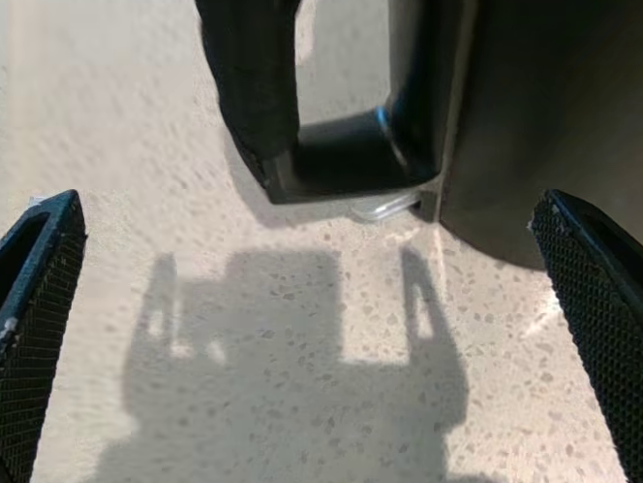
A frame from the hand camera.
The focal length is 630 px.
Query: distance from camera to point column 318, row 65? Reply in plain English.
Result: 12.0 inches or so.
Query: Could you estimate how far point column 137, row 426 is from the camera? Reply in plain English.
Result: It's roughly 10.4 inches from the lens.
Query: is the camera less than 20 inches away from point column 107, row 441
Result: yes
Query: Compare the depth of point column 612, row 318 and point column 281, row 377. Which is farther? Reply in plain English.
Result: The more distant is point column 281, row 377.
